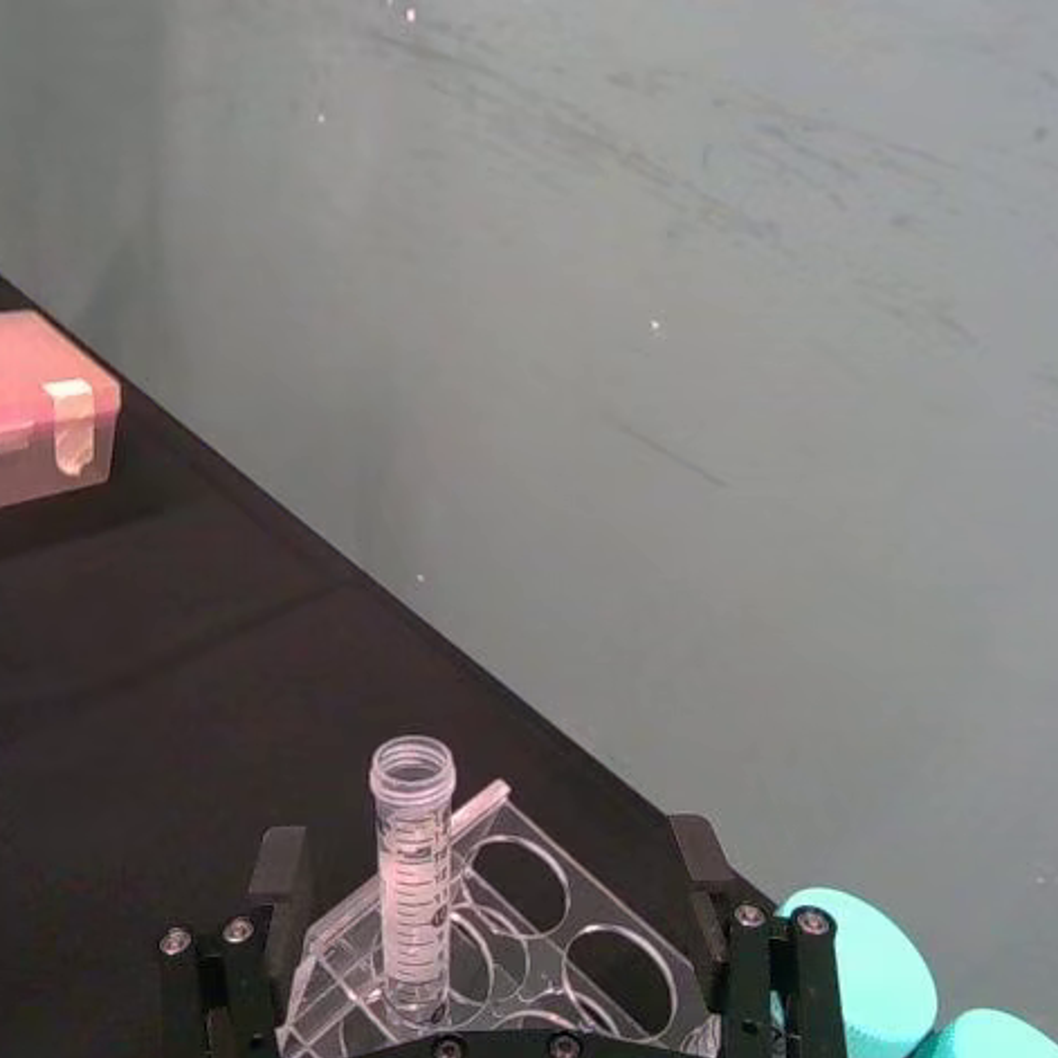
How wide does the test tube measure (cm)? 1.7 cm
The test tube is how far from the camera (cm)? 19.4 cm
